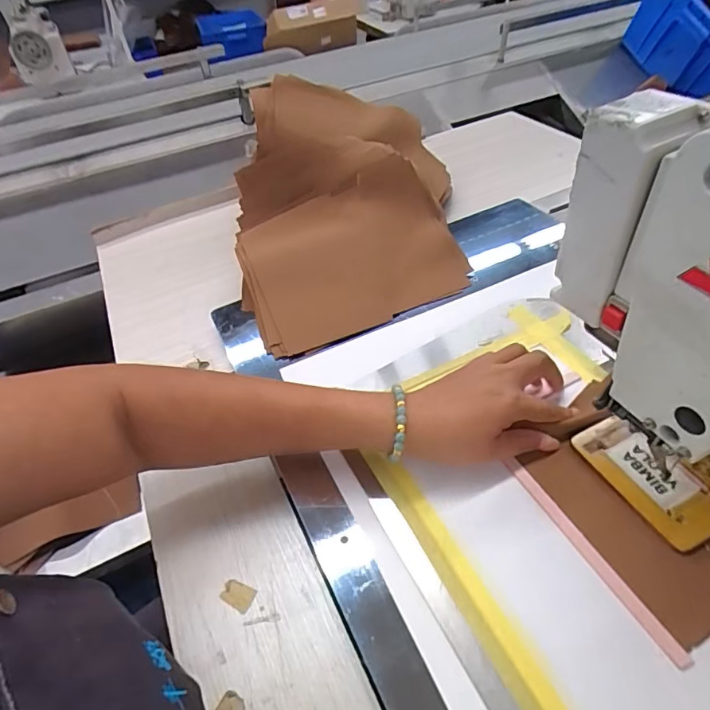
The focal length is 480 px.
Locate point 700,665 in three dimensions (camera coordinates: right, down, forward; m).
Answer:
(0.203, 0.182, 0.283)

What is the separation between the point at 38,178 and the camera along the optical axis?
42.04 inches

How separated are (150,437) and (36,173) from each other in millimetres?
1017

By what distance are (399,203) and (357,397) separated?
1.020ft

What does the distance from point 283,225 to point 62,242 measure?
2.244ft

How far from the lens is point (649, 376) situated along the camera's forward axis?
29.5cm

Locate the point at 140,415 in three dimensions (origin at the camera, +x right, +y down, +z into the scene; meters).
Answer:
(-0.154, 0.044, 0.346)

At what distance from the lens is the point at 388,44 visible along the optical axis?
165.4 centimetres

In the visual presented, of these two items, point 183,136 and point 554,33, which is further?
point 554,33

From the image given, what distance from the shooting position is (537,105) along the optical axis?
1.311 m

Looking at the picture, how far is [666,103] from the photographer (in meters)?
0.255

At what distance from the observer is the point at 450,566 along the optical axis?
1.096 feet

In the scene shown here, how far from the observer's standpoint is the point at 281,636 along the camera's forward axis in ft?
1.103

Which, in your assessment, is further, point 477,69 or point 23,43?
point 23,43

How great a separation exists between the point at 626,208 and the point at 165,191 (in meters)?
0.991

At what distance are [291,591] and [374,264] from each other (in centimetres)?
34.4

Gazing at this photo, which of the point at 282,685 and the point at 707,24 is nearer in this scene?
the point at 282,685

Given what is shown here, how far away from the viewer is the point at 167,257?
0.706 meters

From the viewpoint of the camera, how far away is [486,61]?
1310 millimetres

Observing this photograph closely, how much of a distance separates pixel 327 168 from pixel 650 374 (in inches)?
17.69

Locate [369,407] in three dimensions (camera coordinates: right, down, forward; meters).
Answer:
(0.011, 0.040, 0.364)

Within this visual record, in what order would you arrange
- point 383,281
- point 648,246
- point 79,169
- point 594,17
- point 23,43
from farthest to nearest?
point 23,43, point 594,17, point 79,169, point 383,281, point 648,246

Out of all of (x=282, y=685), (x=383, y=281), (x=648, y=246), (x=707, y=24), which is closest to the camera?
(x=648, y=246)
